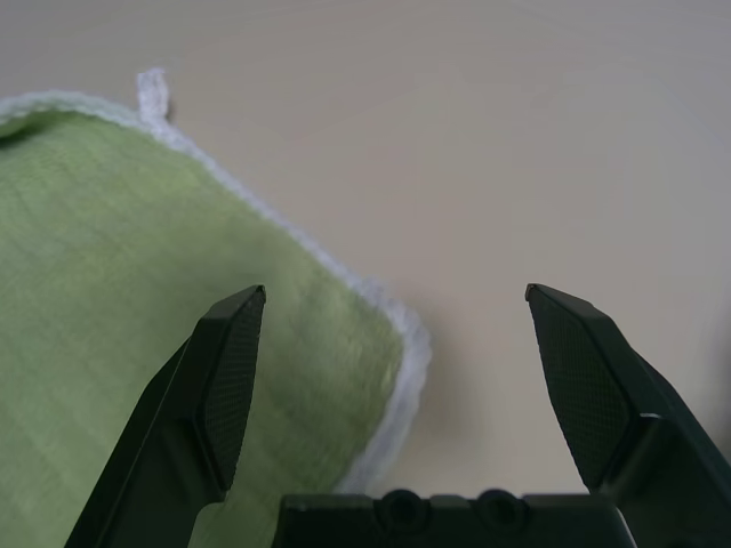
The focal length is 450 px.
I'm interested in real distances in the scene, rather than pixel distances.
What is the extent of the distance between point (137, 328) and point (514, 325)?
0.504 feet

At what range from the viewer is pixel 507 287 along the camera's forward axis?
20.0cm

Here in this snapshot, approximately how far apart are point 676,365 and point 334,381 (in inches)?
5.42

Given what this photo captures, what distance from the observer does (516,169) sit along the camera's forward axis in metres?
0.233

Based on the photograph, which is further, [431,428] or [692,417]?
[431,428]

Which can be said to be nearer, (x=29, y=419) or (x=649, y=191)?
(x=29, y=419)

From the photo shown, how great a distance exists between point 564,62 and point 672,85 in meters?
0.062

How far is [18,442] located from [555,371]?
0.564 ft

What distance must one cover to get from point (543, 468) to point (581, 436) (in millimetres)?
81

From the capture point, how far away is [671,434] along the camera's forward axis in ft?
0.237

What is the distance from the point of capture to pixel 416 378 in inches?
7.01

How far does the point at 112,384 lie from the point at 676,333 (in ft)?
0.737

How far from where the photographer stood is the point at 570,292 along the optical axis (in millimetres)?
197

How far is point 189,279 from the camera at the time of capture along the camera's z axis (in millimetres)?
191

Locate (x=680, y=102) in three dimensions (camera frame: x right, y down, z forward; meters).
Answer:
(0.183, -0.098, 0.254)

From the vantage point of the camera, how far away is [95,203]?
0.678 feet

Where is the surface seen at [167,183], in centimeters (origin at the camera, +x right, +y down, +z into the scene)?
(-9.4, -4.4, 21.8)

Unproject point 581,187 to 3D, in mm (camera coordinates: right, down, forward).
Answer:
(113, -44, 226)

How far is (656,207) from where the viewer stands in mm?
219

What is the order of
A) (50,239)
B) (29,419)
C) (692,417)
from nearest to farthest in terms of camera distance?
(692,417) < (29,419) < (50,239)

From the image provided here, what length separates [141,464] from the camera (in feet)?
0.224

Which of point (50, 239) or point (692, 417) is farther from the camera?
point (50, 239)

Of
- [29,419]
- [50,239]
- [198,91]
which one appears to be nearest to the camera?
[29,419]
